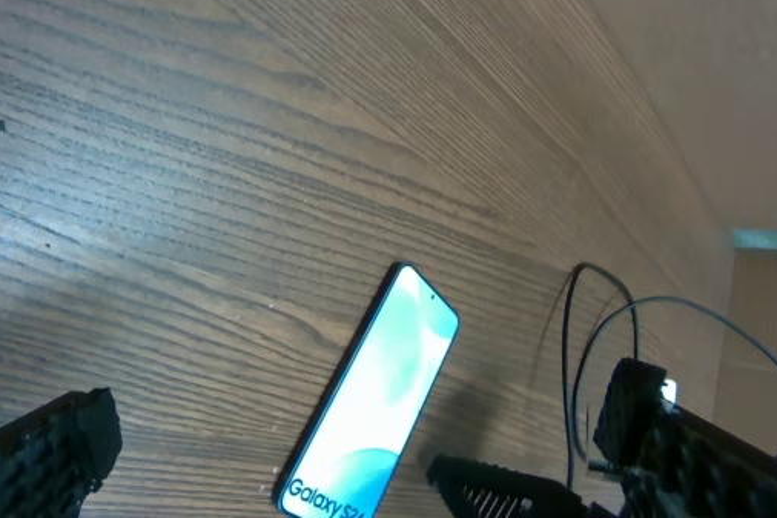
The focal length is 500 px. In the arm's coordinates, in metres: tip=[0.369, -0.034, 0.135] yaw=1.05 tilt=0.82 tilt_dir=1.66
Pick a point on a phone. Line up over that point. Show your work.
Phone: at (338, 469)
Spot straight below the gripper: (106, 314)
Error right in the picture ~ 0.120 m
Error up in the picture ~ -0.099 m
Picture right, in the arm's axes = (cos(yaw), sin(yaw)) = (cos(1.05), sin(1.05)) = (0.498, 0.867)
Picture up, in the arm's axes = (-sin(yaw), cos(yaw)) = (-0.867, 0.498)
Move = error right * picture right + error up * picture up = 0.120 * (0.498, 0.867) + (-0.099) * (-0.867, 0.498) = (0.146, 0.055) m
Target = tip + move = (0.369, -0.034) + (0.146, 0.055) = (0.515, 0.021) m
Distance to move = sqrt(0.146**2 + 0.055**2) = 0.156 m
Lined up before moving (within 0.02 m)? 0.156 >= 0.02, so no
